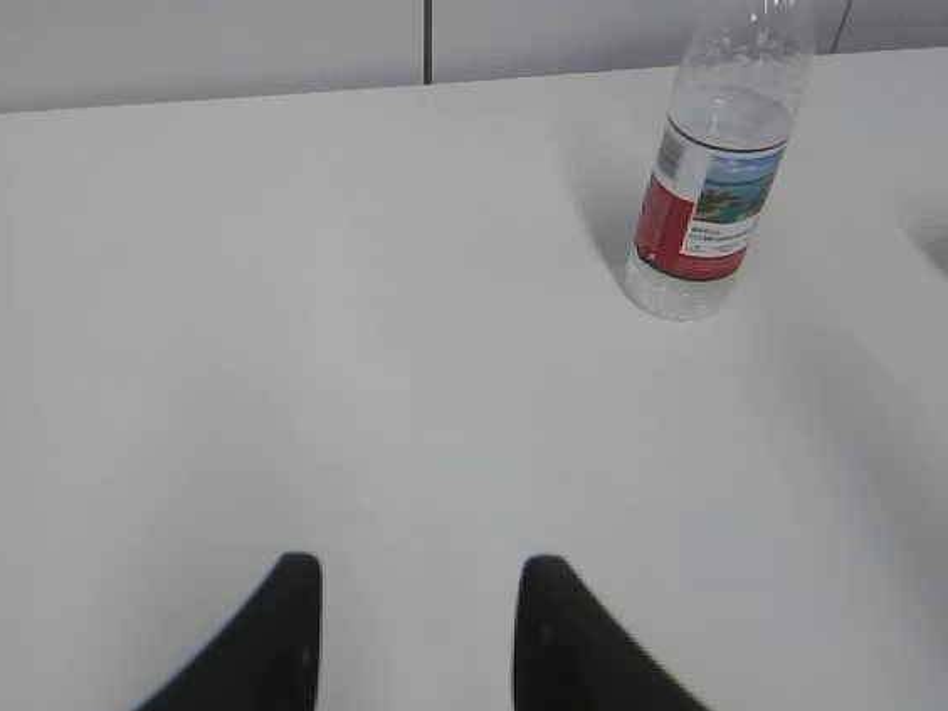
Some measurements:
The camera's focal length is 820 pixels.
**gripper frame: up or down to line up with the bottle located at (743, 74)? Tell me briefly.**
Go up.

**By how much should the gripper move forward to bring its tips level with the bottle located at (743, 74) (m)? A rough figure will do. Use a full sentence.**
In the pointing direction, the distance still to close between the jaws and the bottle located at (743, 74) is 0.33 m.

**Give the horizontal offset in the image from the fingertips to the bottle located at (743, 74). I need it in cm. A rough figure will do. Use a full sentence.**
Measured sideways from the fingers, the position of the bottle located at (743, 74) is 16 cm to the right.

